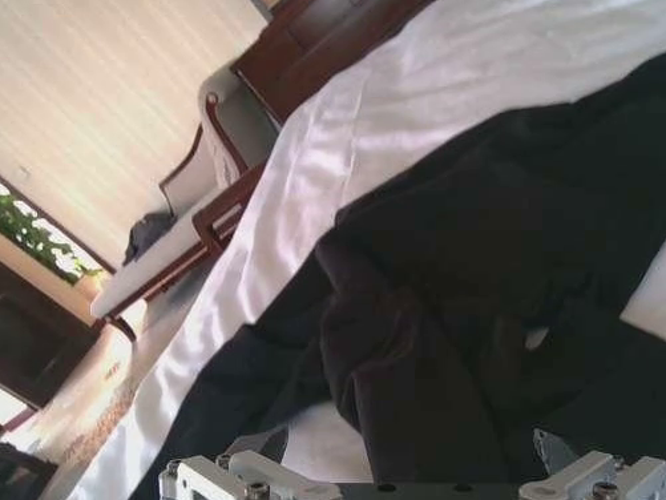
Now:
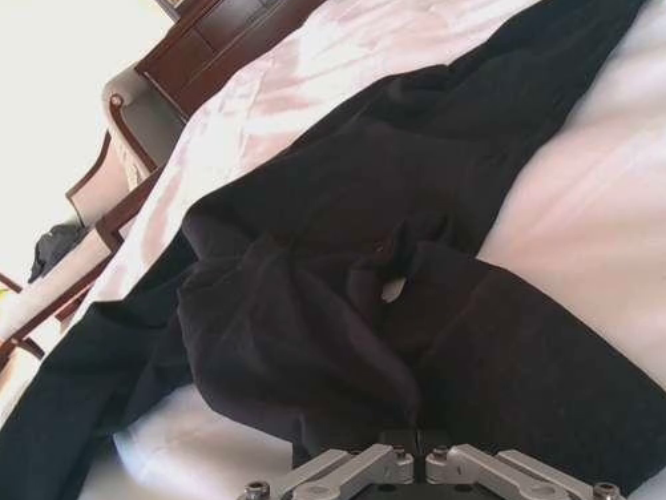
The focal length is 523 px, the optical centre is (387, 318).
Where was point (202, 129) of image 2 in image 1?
[301, 135]
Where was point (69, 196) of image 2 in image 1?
[162, 185]
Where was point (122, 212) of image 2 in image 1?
[218, 208]
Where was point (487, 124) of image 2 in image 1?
[627, 177]
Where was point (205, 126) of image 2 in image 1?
[304, 132]
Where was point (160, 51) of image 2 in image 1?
[254, 50]
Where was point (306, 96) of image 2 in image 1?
[415, 116]
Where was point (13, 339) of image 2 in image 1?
[107, 317]
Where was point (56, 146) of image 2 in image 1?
[153, 139]
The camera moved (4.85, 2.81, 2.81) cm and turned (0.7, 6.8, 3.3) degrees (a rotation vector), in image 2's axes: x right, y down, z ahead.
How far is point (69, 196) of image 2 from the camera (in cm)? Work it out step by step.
In image 1: (162, 185)
Lens distortion: small
Corrected for the turn = (162, 185) rotated by (-0.7, -6.8, -3.3) degrees = (77, 200)
Shift in x = 77 - 69 = 8 px, too small to triangulate
Depth ≈ 347.0 cm
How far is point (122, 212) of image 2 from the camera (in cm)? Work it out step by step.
In image 1: (218, 208)
Lens distortion: small
Corrected for the turn = (218, 208) rotated by (-0.7, -6.8, -3.3) degrees = (141, 222)
Shift in x = 141 - 122 = 19 px
Pixels from centre = 141 - 387 = -246 px
Depth = (focal length * move right - pixels from centre * move ahead) / shift = (523 * 4.85 - (-246) * 2.81) / 19 = (2536.55 - (-691.26)) / 19 = 3227.81 / 19 = 169.9 cm
